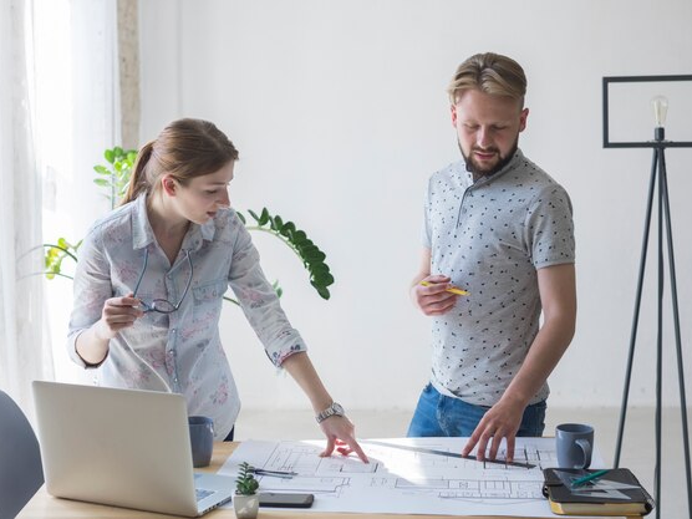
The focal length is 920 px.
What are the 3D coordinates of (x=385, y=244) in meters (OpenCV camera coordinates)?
(0.24, -0.09, 5.59)

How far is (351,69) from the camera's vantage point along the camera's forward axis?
18.1 feet

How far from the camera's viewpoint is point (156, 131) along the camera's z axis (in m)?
5.60

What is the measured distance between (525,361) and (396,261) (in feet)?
11.6

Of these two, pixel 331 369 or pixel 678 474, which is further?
pixel 331 369

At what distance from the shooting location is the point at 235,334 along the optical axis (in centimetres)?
570

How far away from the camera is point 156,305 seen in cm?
217

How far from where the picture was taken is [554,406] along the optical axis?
555 centimetres

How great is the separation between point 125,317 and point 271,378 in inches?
151

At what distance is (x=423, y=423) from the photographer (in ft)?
7.70

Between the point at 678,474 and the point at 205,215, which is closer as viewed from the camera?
the point at 205,215

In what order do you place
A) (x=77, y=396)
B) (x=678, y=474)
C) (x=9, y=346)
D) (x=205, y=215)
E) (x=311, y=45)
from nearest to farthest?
(x=77, y=396) < (x=205, y=215) < (x=9, y=346) < (x=678, y=474) < (x=311, y=45)

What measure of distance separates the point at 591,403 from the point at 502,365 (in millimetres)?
3579

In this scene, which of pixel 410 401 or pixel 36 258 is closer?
pixel 36 258

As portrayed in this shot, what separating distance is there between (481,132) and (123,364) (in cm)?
101

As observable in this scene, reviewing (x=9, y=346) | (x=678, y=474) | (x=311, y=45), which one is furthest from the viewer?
(x=311, y=45)

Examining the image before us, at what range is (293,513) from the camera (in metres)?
1.74

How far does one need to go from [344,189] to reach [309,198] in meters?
0.22

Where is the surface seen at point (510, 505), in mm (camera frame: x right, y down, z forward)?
(308, 460, 1727)

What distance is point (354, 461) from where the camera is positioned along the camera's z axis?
2.05 m

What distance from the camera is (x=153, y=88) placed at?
559 centimetres

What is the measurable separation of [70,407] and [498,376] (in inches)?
39.1

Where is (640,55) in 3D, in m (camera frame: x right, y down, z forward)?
(1.72, -1.19, 5.40)
